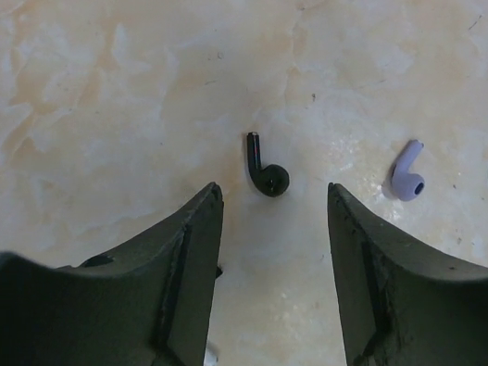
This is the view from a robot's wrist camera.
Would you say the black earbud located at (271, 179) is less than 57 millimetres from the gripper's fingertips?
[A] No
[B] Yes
B
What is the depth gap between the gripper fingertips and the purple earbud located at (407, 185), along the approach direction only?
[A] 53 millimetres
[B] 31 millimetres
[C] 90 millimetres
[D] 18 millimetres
D
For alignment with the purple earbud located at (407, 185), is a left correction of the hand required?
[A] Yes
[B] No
B
